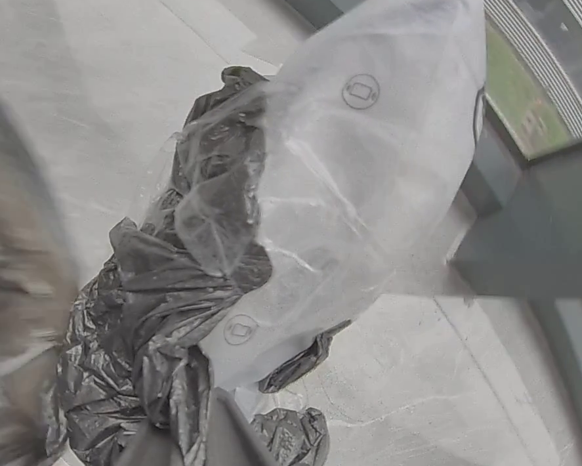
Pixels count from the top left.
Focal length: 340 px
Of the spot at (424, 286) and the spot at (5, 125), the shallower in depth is the spot at (5, 125).
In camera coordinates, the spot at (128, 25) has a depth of 31.1 centimeters.
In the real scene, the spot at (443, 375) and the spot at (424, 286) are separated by 11.7 centimeters, point to point.
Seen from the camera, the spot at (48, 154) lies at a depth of 27.1 centimeters.
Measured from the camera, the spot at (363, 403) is 37.3 centimeters away.
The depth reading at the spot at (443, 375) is 41.6 centimeters.
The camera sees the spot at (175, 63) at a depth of 32.7 centimeters.
